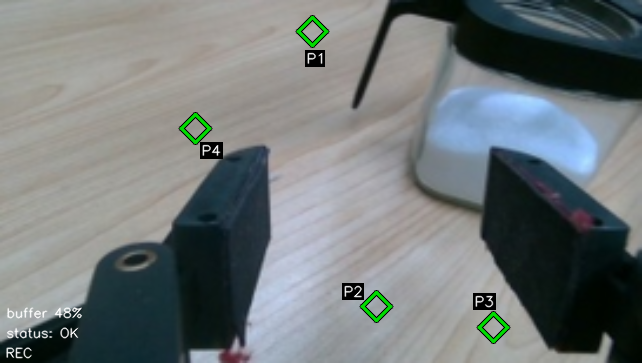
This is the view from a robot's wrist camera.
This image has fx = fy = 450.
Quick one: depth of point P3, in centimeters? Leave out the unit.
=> 15.4
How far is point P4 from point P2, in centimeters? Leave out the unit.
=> 11.9
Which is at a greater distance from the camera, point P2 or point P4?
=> point P4
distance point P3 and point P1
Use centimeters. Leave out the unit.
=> 21.9
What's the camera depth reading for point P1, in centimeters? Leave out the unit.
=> 29.7
